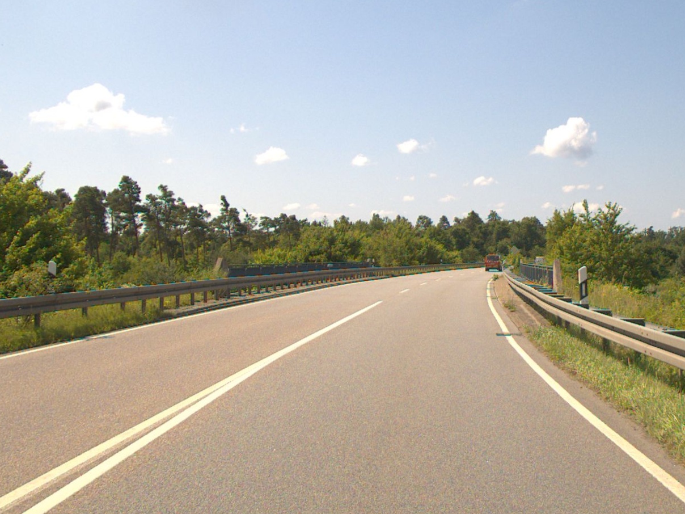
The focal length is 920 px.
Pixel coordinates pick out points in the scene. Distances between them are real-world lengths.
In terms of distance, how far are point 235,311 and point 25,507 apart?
19.3 m

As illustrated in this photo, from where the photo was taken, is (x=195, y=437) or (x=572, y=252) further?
(x=572, y=252)

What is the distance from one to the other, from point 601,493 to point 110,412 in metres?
5.15

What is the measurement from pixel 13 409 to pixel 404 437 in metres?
4.12

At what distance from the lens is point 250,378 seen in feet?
38.0

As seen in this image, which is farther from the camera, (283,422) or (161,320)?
(161,320)

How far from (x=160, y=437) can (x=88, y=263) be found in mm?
22561

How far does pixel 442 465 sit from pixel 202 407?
3.40m

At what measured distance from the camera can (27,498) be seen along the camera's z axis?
5976mm

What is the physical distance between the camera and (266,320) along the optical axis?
22028 mm

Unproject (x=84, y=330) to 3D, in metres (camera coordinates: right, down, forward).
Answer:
(-4.79, 1.31, 17.69)

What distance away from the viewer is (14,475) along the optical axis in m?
6.65

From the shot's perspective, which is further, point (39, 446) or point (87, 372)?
point (87, 372)

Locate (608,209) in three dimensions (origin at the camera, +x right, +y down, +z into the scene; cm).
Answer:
(2050, -349, 6905)

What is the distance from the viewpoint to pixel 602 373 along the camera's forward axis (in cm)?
1102

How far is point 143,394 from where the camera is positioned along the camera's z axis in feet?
34.2

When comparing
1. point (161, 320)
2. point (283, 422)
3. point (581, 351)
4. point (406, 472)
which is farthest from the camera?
point (161, 320)

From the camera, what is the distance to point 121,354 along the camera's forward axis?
14539 millimetres

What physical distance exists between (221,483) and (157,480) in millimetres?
459

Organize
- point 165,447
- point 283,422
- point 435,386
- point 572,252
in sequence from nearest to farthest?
point 165,447 → point 283,422 → point 435,386 → point 572,252

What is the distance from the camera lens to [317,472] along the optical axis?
21.8 feet

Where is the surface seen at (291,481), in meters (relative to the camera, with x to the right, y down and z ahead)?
(-0.35, 1.47, 6.35)

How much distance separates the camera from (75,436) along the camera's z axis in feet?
26.1
